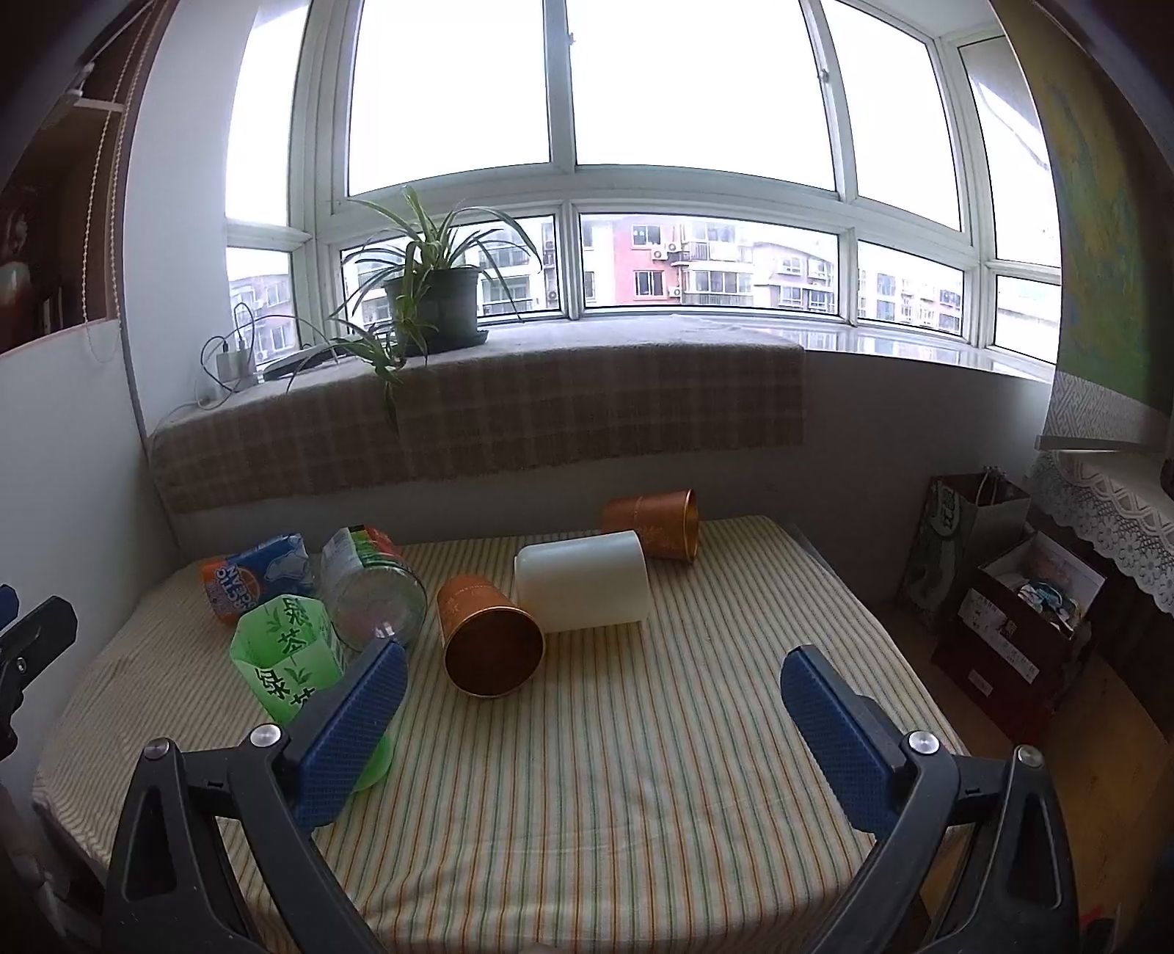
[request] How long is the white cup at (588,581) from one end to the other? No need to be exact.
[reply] 10 centimetres end to end.
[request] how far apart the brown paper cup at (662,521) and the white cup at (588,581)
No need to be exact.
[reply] Just about 11 centimetres.
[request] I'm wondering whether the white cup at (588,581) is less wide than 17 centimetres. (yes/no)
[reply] yes
